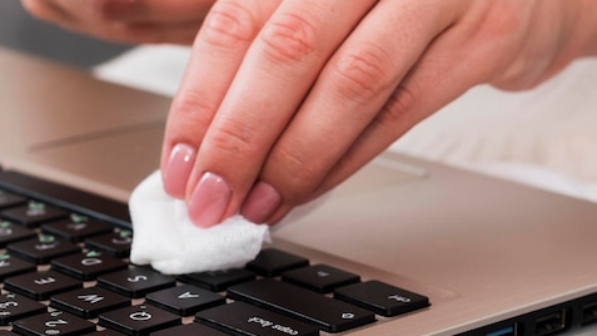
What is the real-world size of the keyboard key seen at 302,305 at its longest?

Around 1.4 inches.

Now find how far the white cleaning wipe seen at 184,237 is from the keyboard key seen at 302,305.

Around 1.6 inches.

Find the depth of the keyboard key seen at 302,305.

Around 20.2 inches.

